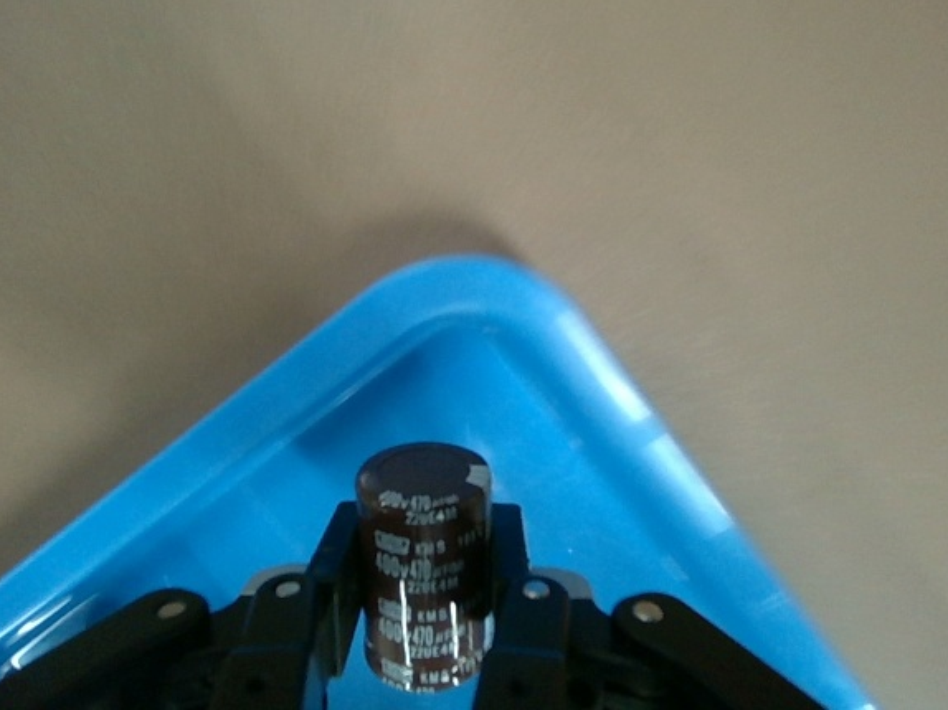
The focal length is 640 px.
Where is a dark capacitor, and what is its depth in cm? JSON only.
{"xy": [425, 570], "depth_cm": 12.9}
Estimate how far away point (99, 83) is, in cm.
16.7
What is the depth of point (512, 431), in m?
0.190
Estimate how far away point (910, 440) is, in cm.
20.3
